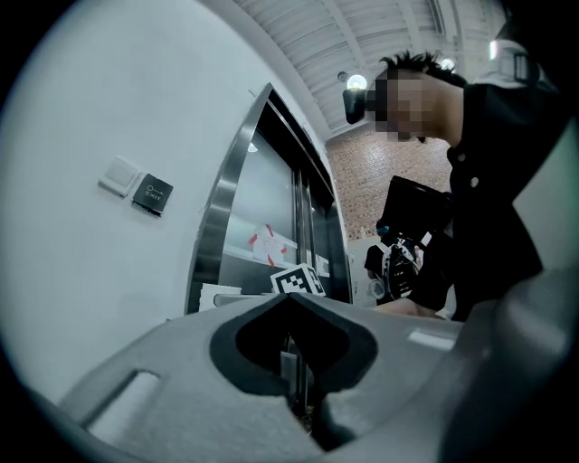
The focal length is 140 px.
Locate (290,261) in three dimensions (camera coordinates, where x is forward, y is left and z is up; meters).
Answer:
(1.091, -0.004, -0.270)

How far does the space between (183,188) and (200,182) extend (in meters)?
0.069

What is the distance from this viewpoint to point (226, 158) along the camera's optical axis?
0.484m

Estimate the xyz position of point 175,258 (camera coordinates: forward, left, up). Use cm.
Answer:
(29.5, 30.3, -7.8)

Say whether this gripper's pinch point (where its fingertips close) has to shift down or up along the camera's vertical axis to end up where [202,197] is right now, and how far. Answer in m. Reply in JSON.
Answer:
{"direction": "up", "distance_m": 0.156}

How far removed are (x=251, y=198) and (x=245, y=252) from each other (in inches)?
14.59

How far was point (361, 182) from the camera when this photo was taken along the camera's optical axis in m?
2.906

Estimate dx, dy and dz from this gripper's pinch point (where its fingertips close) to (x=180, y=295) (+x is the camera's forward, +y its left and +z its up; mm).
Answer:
(166, 292, -119)

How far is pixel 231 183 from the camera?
0.470 metres

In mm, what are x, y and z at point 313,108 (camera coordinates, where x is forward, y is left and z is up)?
(3370, -710, 3693)

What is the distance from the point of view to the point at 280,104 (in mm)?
1444

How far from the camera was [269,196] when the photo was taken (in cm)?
107.5

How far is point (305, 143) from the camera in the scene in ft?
6.470

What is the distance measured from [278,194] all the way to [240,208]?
19.48 inches

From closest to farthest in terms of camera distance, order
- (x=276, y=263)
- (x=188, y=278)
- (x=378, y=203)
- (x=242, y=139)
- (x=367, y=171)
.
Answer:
1. (x=188, y=278)
2. (x=242, y=139)
3. (x=276, y=263)
4. (x=378, y=203)
5. (x=367, y=171)

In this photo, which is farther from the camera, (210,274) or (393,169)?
(393,169)

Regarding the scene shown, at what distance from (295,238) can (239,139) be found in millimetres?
915

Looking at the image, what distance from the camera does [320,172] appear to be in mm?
2484

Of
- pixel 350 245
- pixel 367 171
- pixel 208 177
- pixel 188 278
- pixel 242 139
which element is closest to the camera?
pixel 188 278

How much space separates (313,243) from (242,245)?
2.861ft

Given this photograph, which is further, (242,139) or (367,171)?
(367,171)

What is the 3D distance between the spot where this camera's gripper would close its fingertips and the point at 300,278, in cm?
11.7

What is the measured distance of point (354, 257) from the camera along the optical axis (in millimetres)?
1976

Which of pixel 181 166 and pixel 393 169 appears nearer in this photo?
pixel 181 166

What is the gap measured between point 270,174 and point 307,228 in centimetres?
67.9

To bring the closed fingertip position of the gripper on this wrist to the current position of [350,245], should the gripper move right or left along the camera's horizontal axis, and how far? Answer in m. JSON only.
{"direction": "right", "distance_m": 0.962}

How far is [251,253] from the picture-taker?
2.522ft
